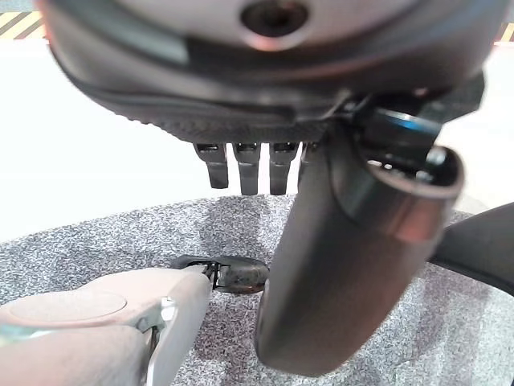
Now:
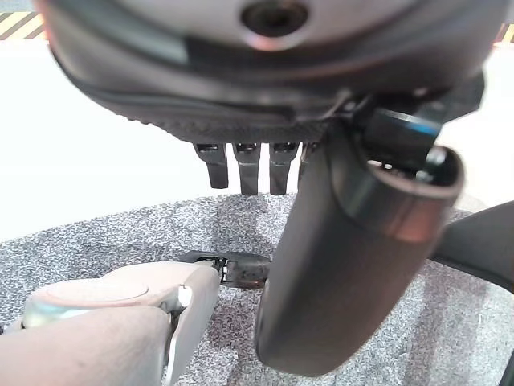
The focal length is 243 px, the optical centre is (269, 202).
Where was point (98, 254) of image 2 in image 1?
[86, 259]
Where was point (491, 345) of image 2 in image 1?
[493, 350]
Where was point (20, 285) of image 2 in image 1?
[6, 291]
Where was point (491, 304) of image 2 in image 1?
[494, 308]
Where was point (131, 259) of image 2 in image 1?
[120, 264]
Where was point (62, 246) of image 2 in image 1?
[49, 251]
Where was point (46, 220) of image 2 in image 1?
[33, 224]
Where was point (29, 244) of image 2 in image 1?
[15, 249]
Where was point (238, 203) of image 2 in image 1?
[232, 206]
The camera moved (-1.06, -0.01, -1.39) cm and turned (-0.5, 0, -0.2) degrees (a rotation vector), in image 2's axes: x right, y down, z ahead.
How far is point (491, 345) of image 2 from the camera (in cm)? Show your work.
Match in image 1: (493, 350)
Lens distortion: small
With the camera's turn undone = (493, 350) rotated by (0.5, 0, 0.2) degrees = (491, 348)
Disparity in y = 348 - 345 = 3 px, too small to triangulate
Depth ~ 55.7 cm
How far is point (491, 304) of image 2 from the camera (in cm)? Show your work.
Match in image 1: (494, 308)
Lens distortion: small
With the camera's turn undone = (494, 308) rotated by (0.5, 0, 0.2) degrees = (493, 306)
Disparity in x = 493 - 491 = 2 px, too small to triangulate
Depth ~ 57.7 cm
